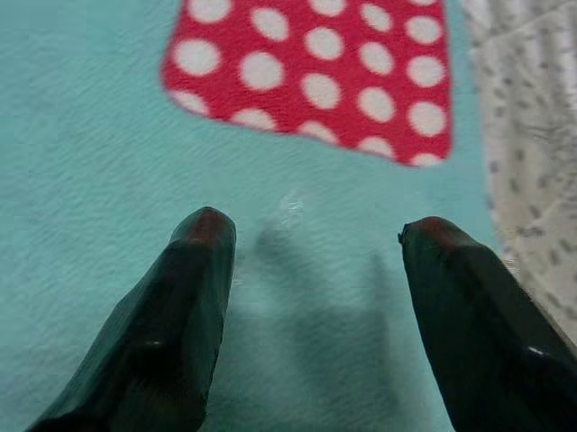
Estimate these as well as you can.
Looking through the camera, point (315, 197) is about 141 mm away.
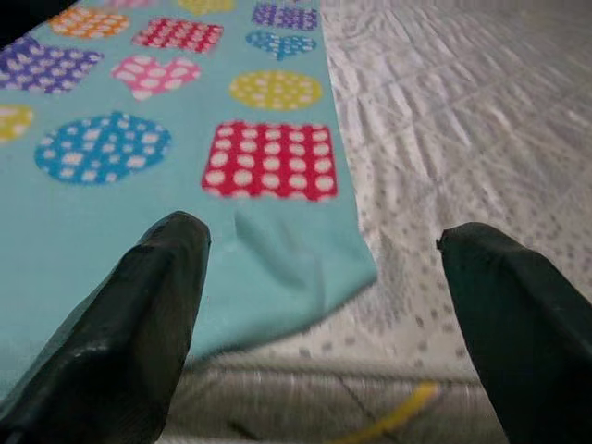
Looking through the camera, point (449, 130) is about 498 mm away.
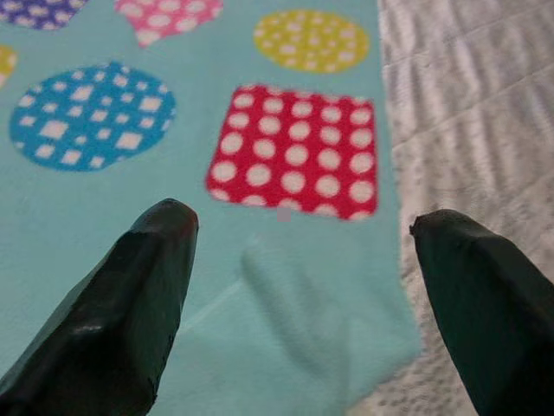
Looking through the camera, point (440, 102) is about 362 mm away.
